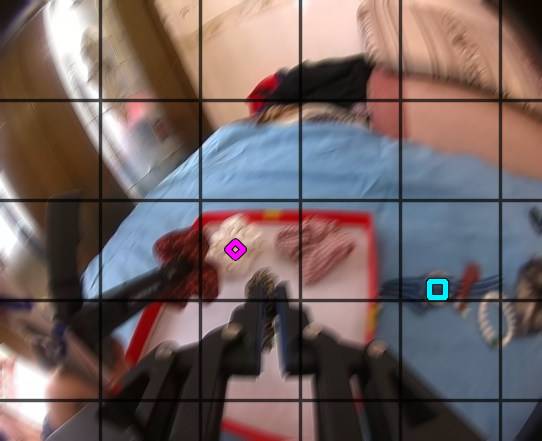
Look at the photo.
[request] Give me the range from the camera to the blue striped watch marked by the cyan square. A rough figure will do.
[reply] It's about 17 cm away.
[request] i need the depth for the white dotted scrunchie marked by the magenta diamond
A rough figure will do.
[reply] Roughly 26 cm from the viewpoint.
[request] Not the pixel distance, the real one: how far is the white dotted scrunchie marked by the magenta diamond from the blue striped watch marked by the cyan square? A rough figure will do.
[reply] It comes to 25 cm.
